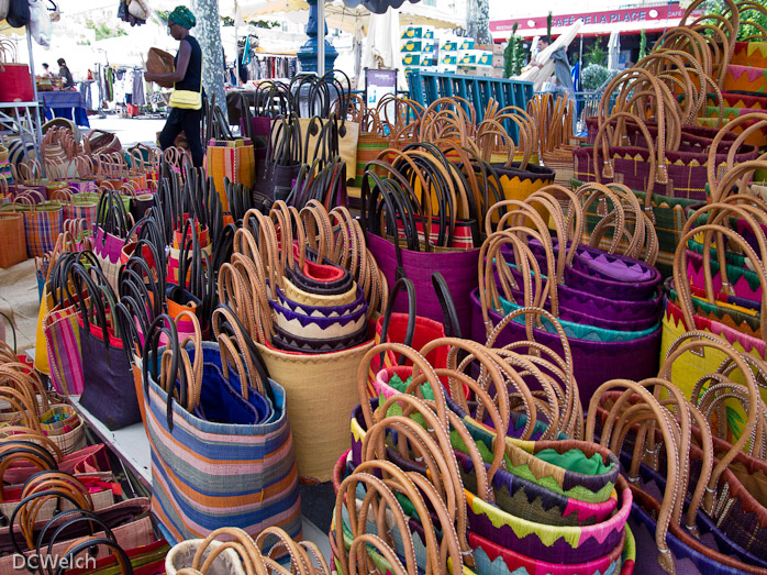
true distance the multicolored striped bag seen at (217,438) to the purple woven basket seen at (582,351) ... 0.82 m
